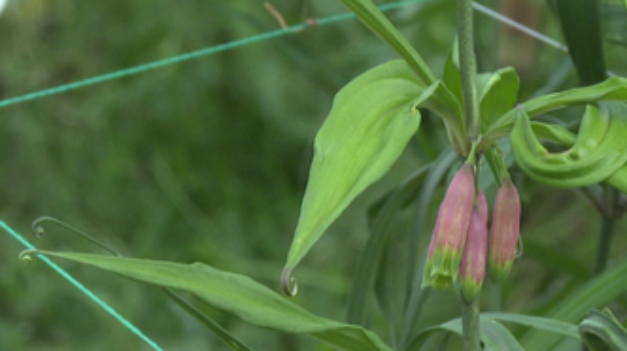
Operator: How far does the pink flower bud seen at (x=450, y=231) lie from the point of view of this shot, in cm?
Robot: I'd estimate 48.1 cm.
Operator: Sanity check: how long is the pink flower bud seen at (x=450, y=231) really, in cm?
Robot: It's 3.0 cm long.
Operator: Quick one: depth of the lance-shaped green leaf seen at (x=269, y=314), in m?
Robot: Maybe 0.475 m.
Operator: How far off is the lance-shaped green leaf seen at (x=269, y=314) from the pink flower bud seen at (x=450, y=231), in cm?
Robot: Somewhere around 4.8 cm.
